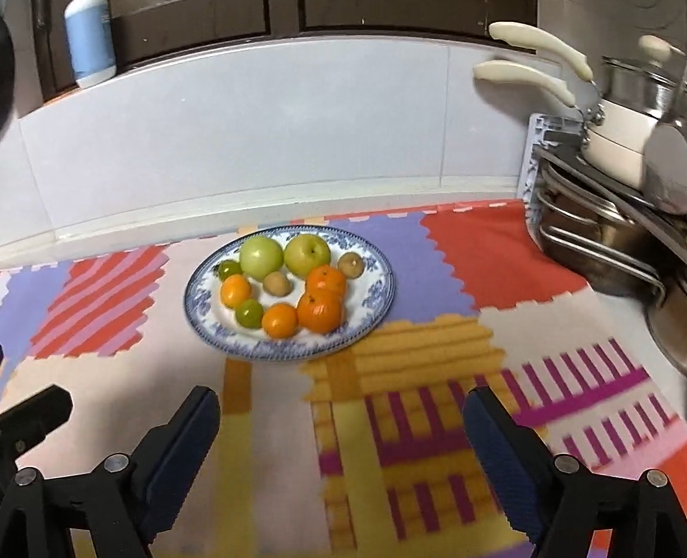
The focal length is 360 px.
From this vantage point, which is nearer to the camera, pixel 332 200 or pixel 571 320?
pixel 571 320

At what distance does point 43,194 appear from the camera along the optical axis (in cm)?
38.2

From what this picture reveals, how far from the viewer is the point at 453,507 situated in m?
0.191

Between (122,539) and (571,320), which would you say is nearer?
(122,539)

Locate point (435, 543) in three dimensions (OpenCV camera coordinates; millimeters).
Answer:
(58, 164, 172)

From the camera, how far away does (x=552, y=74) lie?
15.17 inches

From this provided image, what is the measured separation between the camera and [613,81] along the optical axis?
0.277 m

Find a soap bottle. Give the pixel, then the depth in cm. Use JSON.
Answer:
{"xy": [88, 36], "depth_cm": 28.2}

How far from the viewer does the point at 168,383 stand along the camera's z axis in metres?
0.277

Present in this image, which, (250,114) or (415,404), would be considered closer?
(415,404)

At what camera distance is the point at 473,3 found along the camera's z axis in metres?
0.375

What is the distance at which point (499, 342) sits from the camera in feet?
1.004

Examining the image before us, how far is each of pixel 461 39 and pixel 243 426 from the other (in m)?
0.537

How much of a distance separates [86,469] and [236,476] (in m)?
0.134

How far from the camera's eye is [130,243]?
1.451 feet

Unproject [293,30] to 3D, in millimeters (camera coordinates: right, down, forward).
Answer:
(-65, -327, 384)

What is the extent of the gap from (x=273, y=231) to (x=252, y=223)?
0.033 meters

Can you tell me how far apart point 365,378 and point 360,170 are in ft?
0.920
